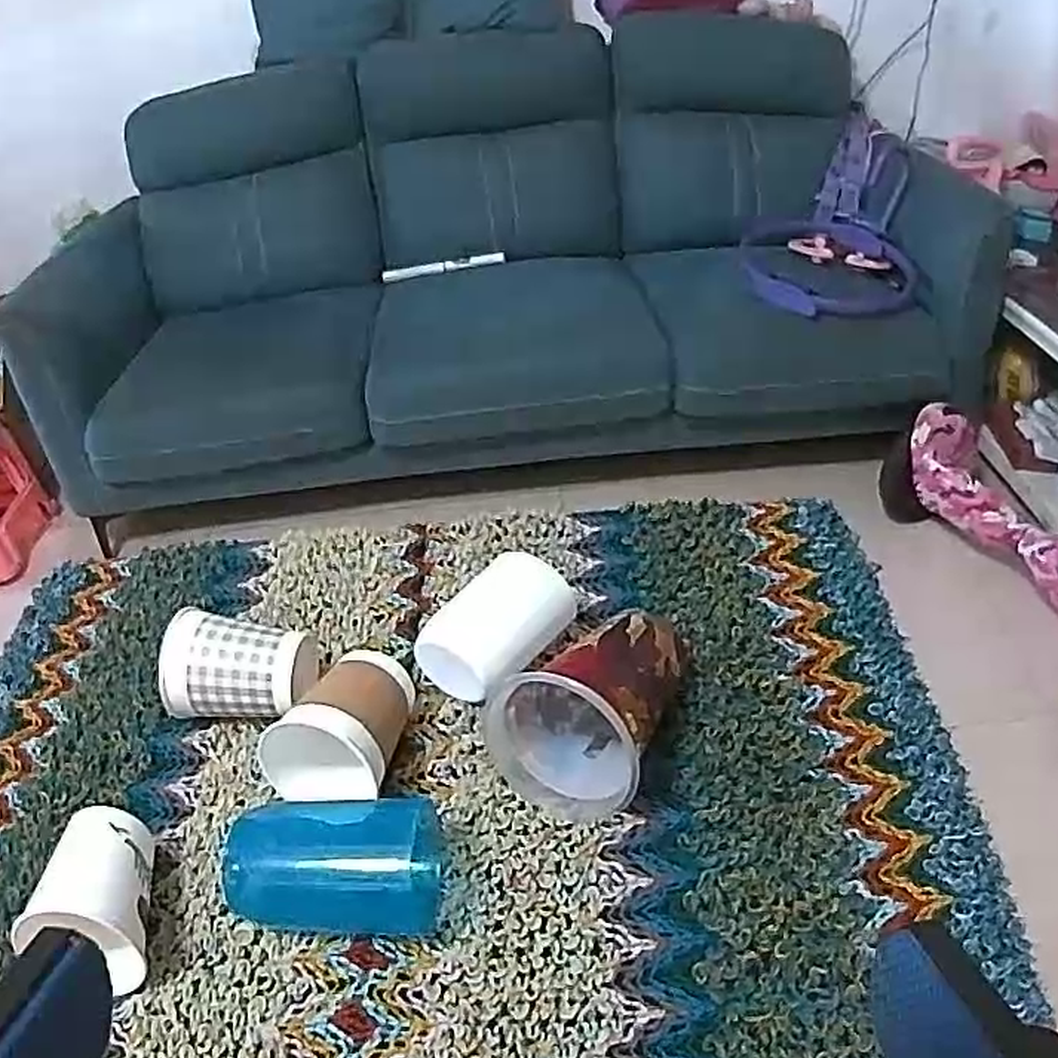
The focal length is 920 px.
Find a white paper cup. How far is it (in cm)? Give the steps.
Location: (500, 621)
Endpoints: (436, 684), (552, 568)
Span in the image = √((552 - 436)² + (684 - 568)²) = 164 px
Physical span ≈ 9.9 cm
Distance from the camera = focal length · physical span / span in the image = 920 · 9.9 / 164 = 55.5 cm
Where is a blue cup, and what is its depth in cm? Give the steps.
Location: (345, 868)
Endpoints: (330, 933), (333, 801)
Span in the image = √((333 - 330)² + (933 - 801)²) = 132 px
Physical span ≈ 6.4 cm
Distance from the camera = focal length · physical span / span in the image = 920 · 6.4 / 132 = 44.6 cm
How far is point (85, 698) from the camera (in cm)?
59.1
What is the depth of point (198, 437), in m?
1.618
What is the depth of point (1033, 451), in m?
1.648
